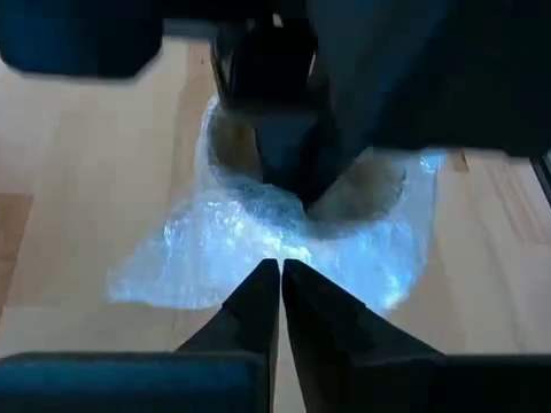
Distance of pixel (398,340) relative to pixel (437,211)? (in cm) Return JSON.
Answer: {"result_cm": 25.1}
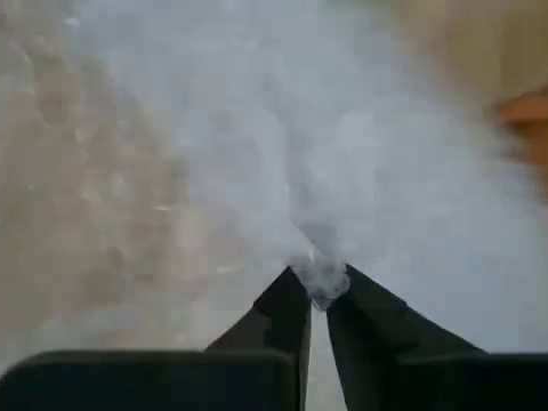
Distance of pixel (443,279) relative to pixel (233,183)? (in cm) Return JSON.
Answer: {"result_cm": 17.4}
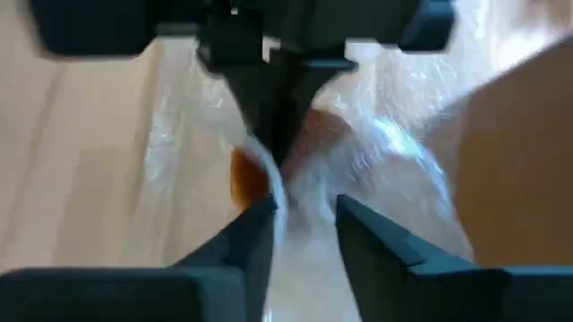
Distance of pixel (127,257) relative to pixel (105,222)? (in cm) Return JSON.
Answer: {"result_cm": 3.7}
